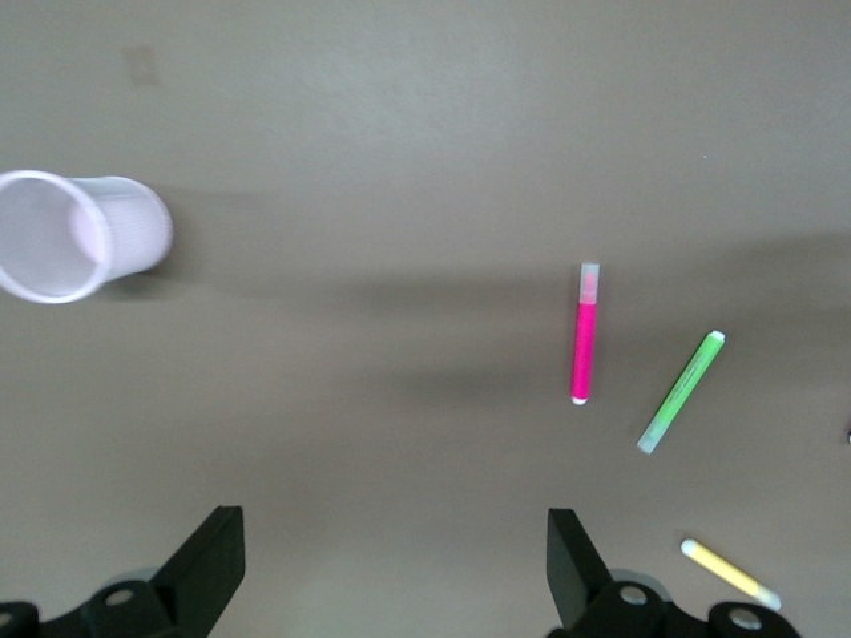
**How big is the gap between the gripper tips and the pink marker at [587, 313]? Reply in plain English.**
33.7 cm away.

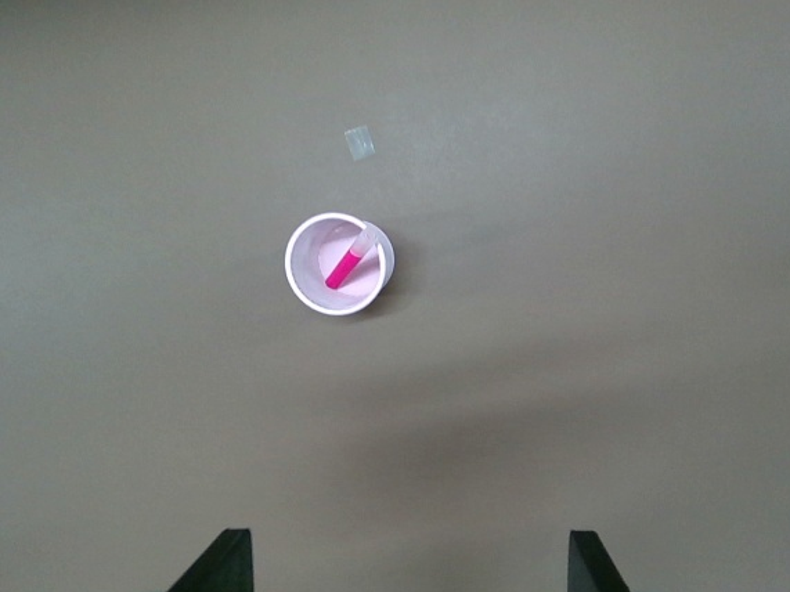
**How big is the gap between the gripper tips and the pink marker at [364, 242]? Reply in plain English.**
34.6 cm away.

